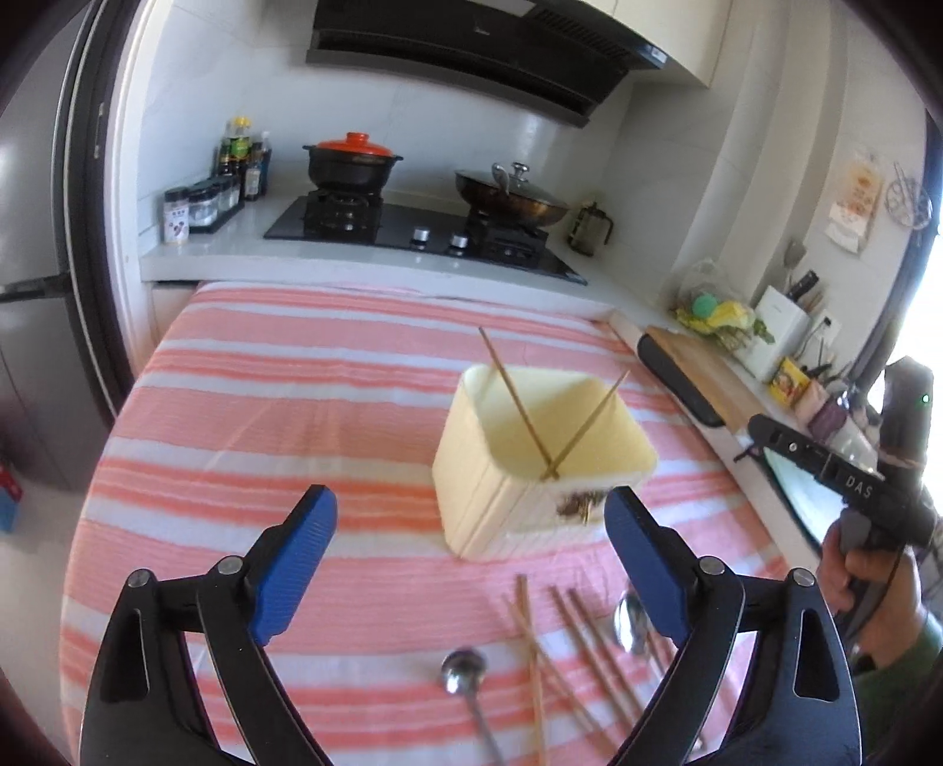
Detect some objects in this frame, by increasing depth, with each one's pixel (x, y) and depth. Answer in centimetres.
- metal spoon: [463, 670]; 20.6 cm
- cream plastic container: [494, 502]; 24.2 cm
- metal spoon: [632, 624]; 26.0 cm
- spice jar: [203, 202]; 51.9 cm
- spice jar: [222, 185]; 57.9 cm
- wooden cutting board: [704, 365]; 64.3 cm
- black pot: [332, 169]; 66.3 cm
- black gas stove: [318, 215]; 71.0 cm
- glass kettle: [592, 227]; 112.0 cm

